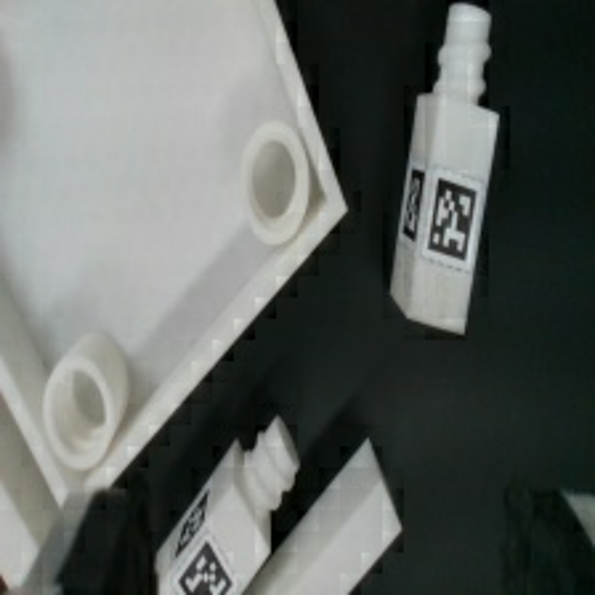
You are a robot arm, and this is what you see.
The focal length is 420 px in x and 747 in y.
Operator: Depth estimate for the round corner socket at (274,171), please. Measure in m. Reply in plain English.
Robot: The round corner socket at (274,171) sits 0.220 m from the camera.
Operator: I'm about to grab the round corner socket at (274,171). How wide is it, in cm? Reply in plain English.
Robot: In reality, the round corner socket at (274,171) is 3.2 cm wide.
